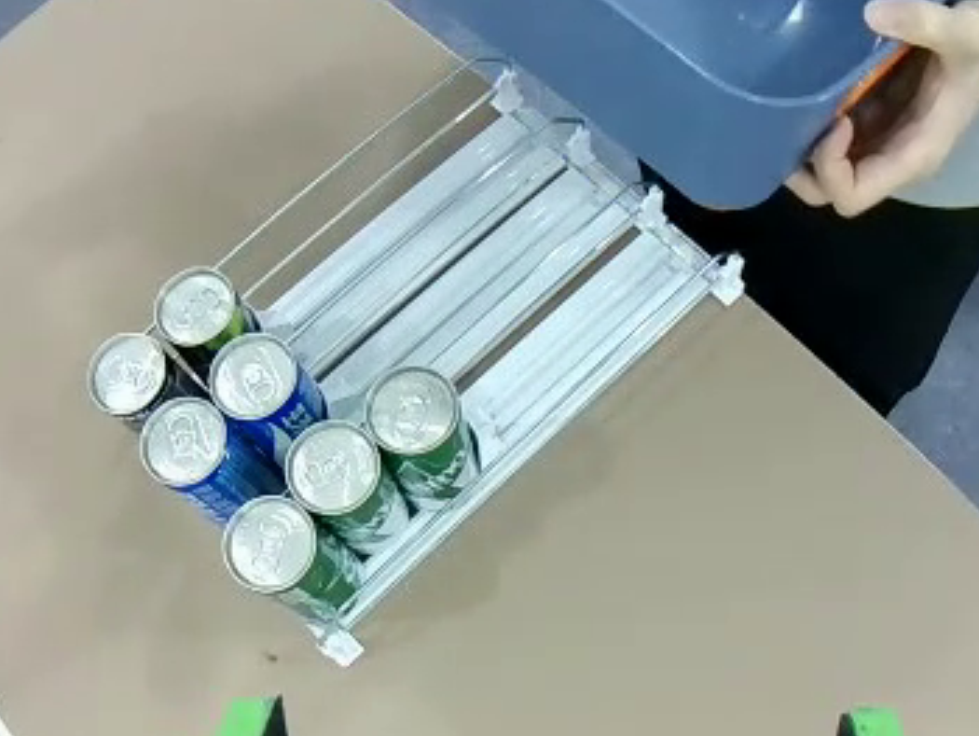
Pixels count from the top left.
Query: How wide is the green can at (423,437), so I know how far to open the claw?
Result: roughly 46 millimeters
